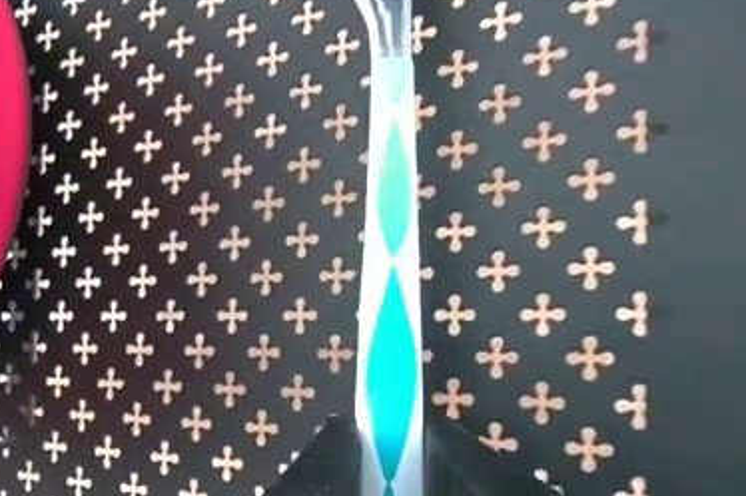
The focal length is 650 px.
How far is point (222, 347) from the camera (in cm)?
14.4
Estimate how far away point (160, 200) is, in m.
0.151
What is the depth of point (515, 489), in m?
0.076
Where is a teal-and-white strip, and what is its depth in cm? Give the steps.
Position in the image: (387, 385)
Edges: (358, 371), (421, 371)
Size in pixels = 421 - 358 = 63 px
True size ≈ 1.1 cm
Distance from the camera = focal length × true size / size in pixels = 650 × 1.1 / 63 = 11.3 cm
